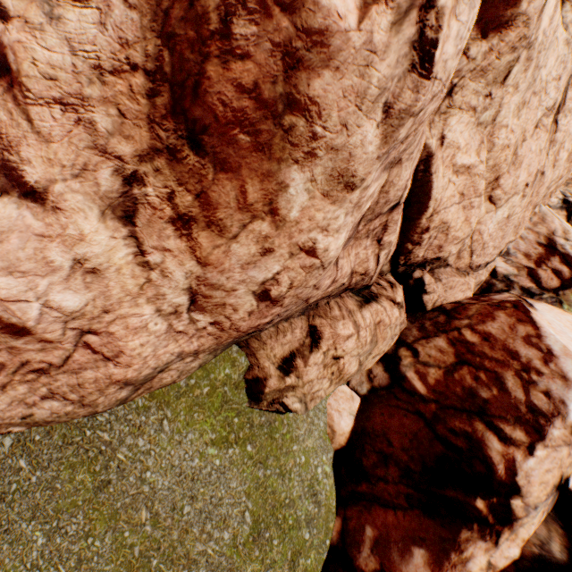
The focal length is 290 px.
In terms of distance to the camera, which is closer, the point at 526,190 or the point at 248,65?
the point at 248,65

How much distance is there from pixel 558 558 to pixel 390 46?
5941 mm

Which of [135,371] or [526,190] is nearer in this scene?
[135,371]

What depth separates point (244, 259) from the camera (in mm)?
2697

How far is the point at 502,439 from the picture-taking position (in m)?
3.80

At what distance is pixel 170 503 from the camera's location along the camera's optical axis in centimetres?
344

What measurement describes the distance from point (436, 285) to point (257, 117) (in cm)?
475

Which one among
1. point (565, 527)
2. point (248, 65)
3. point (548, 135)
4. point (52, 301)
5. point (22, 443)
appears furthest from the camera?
point (548, 135)

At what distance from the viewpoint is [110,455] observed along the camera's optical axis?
334 centimetres

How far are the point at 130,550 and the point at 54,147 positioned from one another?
418cm

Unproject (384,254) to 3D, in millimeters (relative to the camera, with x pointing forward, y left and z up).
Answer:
(4207, -1453, 467)

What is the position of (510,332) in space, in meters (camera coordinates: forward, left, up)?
(4.66, -3.66, -0.75)

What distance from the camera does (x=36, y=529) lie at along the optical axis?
10.2 feet

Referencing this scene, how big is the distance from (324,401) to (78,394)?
3.33 m

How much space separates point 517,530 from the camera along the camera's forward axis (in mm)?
3746

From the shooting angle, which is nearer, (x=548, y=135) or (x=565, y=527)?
(x=565, y=527)

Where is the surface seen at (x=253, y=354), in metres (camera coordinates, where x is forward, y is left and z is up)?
(3.93, 0.45, -0.94)

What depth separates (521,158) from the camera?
5121 mm

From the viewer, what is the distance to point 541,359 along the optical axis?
14.1 ft

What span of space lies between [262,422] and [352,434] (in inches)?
65.4

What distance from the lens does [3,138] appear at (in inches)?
77.7

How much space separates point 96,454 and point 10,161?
123 inches

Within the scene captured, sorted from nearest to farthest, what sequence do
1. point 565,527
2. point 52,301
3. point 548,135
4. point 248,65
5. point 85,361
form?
point 248,65
point 52,301
point 85,361
point 565,527
point 548,135
